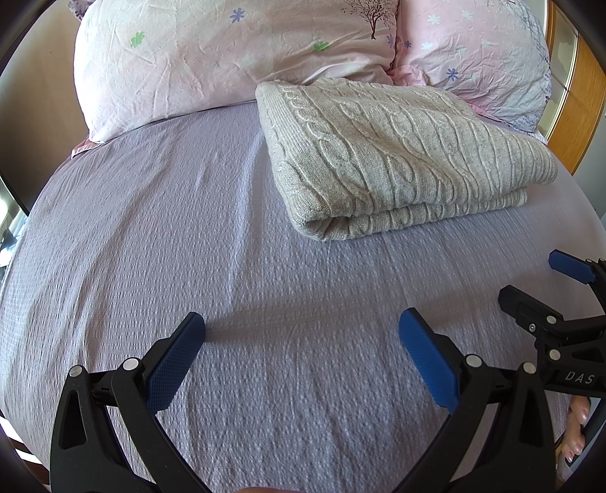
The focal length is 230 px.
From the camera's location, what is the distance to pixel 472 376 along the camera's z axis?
0.053 meters

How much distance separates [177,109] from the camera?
243 mm

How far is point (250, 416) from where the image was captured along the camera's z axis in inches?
3.49

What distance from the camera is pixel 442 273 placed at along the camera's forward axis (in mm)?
141

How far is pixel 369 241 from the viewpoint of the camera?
6.04 inches

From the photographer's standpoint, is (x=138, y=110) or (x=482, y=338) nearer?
(x=482, y=338)

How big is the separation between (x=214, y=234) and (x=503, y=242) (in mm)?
242

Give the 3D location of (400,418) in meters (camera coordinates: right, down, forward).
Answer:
(0.048, 0.087, 0.088)

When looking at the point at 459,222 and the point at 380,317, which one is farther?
the point at 459,222

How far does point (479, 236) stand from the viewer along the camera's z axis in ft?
0.523

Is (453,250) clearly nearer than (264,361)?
No

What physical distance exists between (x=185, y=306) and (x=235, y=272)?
0.120ft

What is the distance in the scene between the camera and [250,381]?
0.327 feet

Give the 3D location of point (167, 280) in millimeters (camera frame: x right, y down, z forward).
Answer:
(-87, 20, 127)

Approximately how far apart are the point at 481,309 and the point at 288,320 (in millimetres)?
130

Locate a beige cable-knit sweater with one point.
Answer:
(394,151)

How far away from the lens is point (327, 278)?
136 millimetres

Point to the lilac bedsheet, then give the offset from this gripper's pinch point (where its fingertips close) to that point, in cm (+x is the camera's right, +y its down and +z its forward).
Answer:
[189,235], offset (-8.0, -4.4, 1.6)

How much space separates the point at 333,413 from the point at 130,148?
339 millimetres
